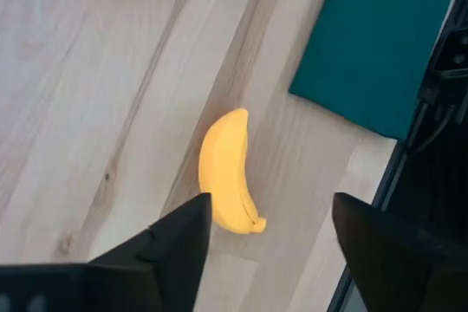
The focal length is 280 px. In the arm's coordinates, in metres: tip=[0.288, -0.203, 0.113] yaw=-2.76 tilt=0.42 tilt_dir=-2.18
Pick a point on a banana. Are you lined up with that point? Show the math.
Banana: at (228, 172)
Going straight down, the gripper lands at: (217, 170)
Offset right in the image ≈ 0.007 m
Offset up in the image ≈ -0.002 m
Image right, in the arm's axes = (cos(yaw), sin(yaw)) = (cos(-2.76), sin(-2.76)) = (-0.928, -0.372)
Image up, in the arm's axes = (-sin(yaw), cos(yaw)) = (0.372, -0.928)
Move = offset right × image right + offset up × image up = 0.007 × (-0.928, -0.372) + (-0.002) × (0.372, -0.928) = (-0.007, -0.001) m
New position = tip + move = (0.288, -0.203) + (-0.007, -0.001) = (0.281, -0.204) m
Length of the move = √((-0.007)² + (-0.001)²) = 0.007 m
Lined up (within 0.02 m)? 0.007 < 0.02, so yes
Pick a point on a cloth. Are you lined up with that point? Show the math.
Cloth: at (368, 60)
Going straight down, the gripper lands at: (217, 170)
Offset right in the image ≈ 0.140 m
Offset up in the image ≈ 0.087 m
Image right, in the arm's axes = (cos(yaw), sin(yaw)) = (cos(-2.76), sin(-2.76)) = (-0.928, -0.372)
Image up, in the arm's axes = (-sin(yaw), cos(yaw)) = (0.372, -0.928)
Move = offset right × image right + offset up × image up = 0.140 × (-0.928, -0.372) + 0.087 × (0.372, -0.928) = (-0.098, -0.133) m
New position = tip + move = (0.288, -0.203) + (-0.098, -0.133) = (0.190, -0.336) m
Length of the move = √((-0.098)² + (-0.133)²) = 0.165 m
Lined up (within 0.02 m)? 0.165 ≥ 0.02, so no
